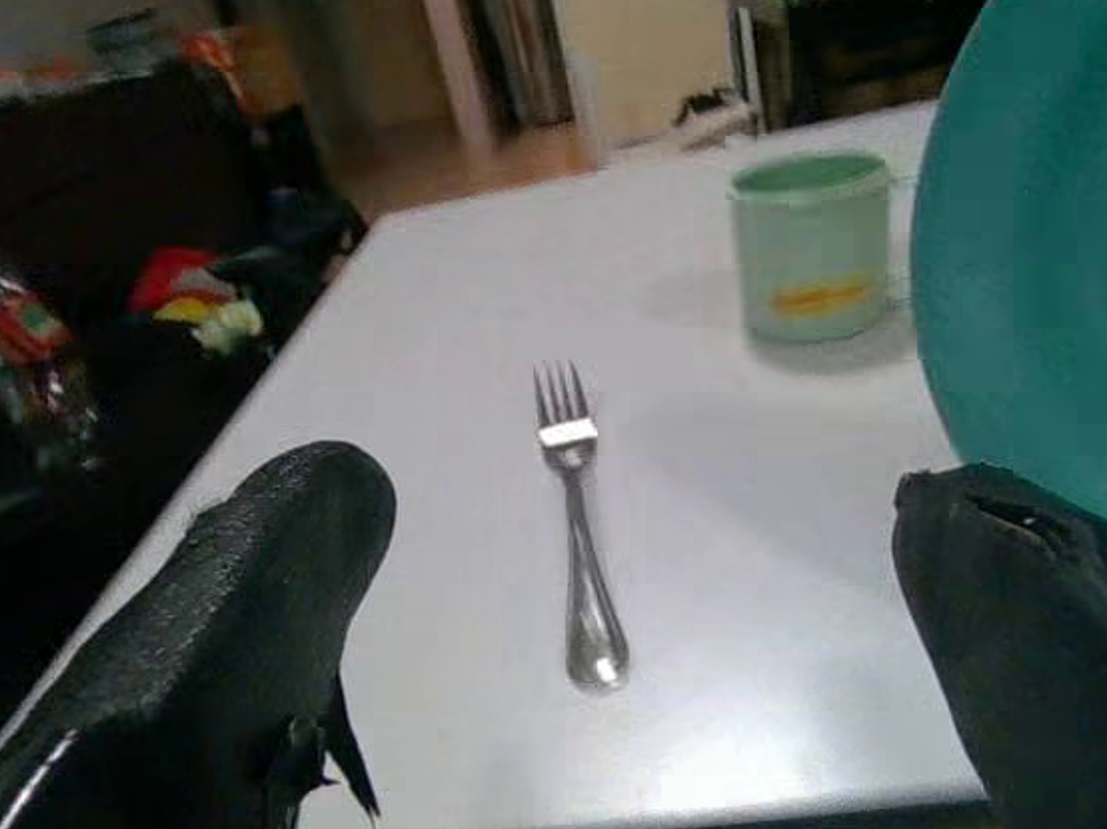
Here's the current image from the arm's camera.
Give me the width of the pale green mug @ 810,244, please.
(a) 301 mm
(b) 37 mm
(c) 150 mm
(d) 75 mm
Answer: (d) 75 mm
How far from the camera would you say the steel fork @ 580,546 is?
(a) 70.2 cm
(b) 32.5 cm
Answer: (b) 32.5 cm
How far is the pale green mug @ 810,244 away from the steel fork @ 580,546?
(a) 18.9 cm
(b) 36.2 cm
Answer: (a) 18.9 cm
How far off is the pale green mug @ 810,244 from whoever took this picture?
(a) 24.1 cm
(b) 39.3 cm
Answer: (b) 39.3 cm
